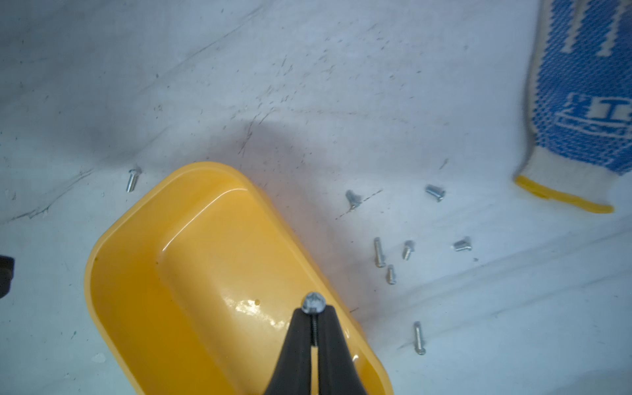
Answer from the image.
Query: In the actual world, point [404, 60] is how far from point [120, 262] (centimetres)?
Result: 31.8 centimeters
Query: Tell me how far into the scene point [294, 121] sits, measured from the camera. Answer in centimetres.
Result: 22.9 centimeters
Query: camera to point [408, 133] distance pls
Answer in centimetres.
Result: 22.0 centimeters
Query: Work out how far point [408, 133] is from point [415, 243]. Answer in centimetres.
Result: 10.2 centimeters
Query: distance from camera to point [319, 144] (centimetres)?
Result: 22.7 centimeters
